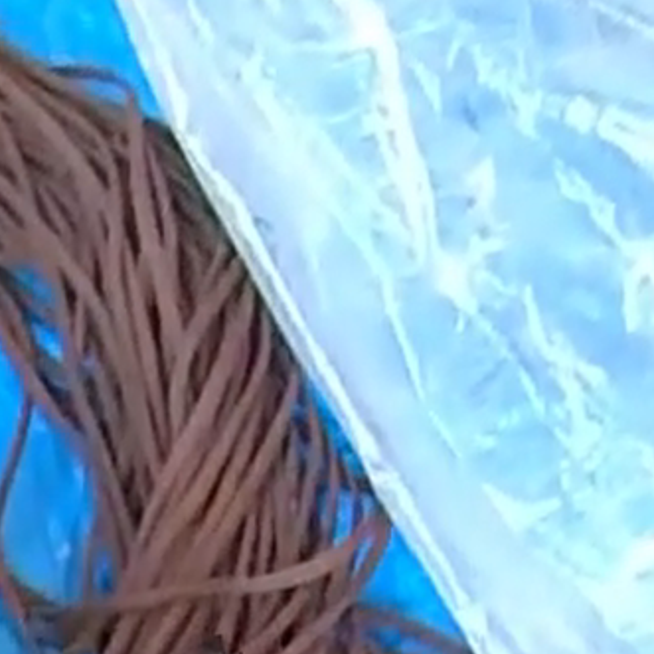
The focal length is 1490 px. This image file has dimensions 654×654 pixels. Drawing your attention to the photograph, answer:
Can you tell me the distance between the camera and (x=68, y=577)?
51.3cm

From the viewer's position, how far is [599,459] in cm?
48.8

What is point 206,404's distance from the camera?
20.23 inches

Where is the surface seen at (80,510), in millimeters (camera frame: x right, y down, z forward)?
(-85, 63, 517)

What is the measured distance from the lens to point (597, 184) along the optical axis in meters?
0.516

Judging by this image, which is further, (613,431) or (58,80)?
(58,80)

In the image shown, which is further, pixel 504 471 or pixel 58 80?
pixel 58 80

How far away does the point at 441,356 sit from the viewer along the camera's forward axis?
515mm

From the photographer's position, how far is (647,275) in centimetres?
51.2

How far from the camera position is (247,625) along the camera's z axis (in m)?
0.470

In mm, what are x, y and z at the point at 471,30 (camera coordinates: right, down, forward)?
(54, -110, 549)

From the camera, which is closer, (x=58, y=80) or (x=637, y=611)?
(x=637, y=611)

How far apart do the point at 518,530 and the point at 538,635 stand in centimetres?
3.4

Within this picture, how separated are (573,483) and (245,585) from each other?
0.364 ft

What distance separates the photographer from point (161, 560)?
0.489 m

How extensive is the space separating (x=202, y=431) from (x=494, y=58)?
174 millimetres

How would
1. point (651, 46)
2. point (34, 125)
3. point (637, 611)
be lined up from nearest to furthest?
point (637, 611)
point (651, 46)
point (34, 125)

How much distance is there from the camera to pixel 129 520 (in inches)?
20.05

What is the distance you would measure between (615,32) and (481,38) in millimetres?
51

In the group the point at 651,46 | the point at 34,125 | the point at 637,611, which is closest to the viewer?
the point at 637,611

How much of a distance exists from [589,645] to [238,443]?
0.432 feet

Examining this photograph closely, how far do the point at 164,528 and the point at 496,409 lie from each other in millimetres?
117

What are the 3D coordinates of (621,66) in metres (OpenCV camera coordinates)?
(0.106, -0.094, 0.531)
